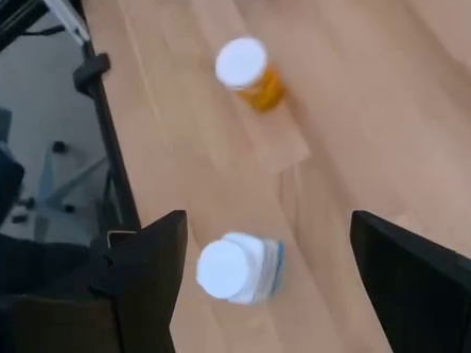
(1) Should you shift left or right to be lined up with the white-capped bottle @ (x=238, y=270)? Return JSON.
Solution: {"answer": "left"}
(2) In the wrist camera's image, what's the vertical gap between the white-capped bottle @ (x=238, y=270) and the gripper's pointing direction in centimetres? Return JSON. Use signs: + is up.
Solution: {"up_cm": -9.0}
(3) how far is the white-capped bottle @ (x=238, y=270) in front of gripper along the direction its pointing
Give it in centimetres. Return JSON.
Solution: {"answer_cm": 9.4}
